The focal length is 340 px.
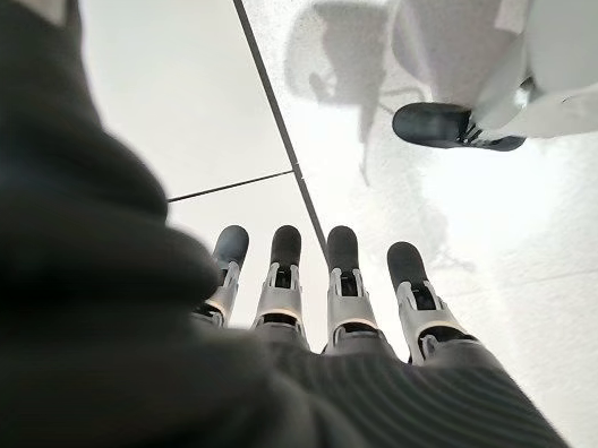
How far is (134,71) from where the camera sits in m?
0.32

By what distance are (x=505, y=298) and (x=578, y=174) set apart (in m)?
0.21

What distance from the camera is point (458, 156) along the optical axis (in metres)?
0.54

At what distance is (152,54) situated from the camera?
344 mm

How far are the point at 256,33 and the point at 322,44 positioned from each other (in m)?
0.12

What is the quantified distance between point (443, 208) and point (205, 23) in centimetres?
44.4

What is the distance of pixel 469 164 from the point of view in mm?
536

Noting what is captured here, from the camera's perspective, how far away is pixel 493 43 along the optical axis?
0.50m

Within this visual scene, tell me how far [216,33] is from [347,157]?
27.6 cm

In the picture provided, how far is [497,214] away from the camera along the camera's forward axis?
537mm

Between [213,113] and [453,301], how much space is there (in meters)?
0.48

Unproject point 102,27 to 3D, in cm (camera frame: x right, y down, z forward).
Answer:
(-17.9, -17.9, 30.0)

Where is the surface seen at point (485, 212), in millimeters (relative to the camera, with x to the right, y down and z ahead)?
(291, -18, 541)

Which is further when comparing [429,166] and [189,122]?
[429,166]

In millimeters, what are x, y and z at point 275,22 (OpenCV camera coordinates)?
(-40, -349, 588)

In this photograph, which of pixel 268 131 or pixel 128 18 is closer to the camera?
pixel 128 18

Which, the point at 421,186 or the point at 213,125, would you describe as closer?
the point at 213,125

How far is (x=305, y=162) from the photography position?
1.999 feet

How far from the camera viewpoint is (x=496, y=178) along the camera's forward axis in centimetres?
52.8

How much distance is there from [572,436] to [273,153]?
26.37 inches

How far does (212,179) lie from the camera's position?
365 mm
